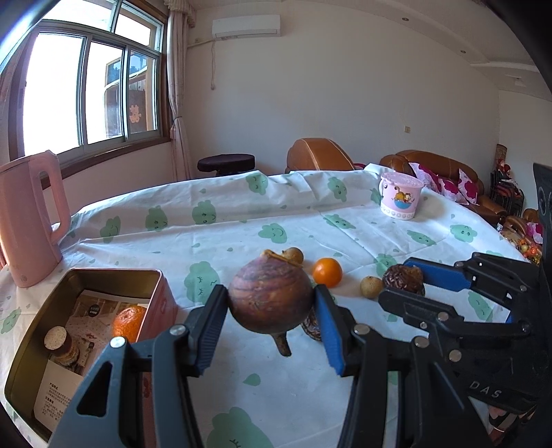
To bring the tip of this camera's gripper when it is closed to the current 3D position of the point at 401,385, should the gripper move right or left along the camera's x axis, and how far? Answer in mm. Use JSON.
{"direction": "right", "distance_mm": 50}

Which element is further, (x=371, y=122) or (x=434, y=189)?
(x=371, y=122)

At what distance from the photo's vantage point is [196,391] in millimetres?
123

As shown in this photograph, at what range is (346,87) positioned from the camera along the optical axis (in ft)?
6.341

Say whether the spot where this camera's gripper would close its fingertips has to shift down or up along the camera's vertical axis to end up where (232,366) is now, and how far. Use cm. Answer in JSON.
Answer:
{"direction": "down", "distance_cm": 7.1}

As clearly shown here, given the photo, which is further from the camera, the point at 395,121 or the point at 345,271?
the point at 395,121

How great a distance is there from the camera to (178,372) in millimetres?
54

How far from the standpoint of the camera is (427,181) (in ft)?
5.657

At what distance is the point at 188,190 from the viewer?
37.6cm

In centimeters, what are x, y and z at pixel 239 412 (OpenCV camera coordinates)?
(-2.2, 12.6, 11.0)

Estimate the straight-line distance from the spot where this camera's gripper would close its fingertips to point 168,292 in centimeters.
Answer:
11.1

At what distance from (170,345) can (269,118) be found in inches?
99.19

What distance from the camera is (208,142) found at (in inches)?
89.13

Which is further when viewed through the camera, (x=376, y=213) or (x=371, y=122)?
(x=371, y=122)

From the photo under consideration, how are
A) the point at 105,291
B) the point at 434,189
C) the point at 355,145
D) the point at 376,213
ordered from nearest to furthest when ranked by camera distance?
the point at 105,291 < the point at 376,213 < the point at 434,189 < the point at 355,145

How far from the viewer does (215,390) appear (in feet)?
0.411

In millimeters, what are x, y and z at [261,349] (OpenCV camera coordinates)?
(-7, 98, 162)

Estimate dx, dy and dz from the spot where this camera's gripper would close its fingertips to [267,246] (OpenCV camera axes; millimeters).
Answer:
(-4, -19, 173)

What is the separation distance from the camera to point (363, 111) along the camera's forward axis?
81.24 inches

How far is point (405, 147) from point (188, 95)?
9.383 feet

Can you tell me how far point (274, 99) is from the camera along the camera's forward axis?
205.3cm

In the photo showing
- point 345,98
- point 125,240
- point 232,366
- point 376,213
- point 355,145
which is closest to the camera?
point 232,366

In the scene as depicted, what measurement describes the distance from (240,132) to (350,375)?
2.538 m

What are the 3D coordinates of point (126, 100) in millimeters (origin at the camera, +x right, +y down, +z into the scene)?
(-1186, -1120, 1171)

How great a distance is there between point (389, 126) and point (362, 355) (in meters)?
2.933

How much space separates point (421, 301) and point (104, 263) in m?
0.376

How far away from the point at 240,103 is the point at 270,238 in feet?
7.684
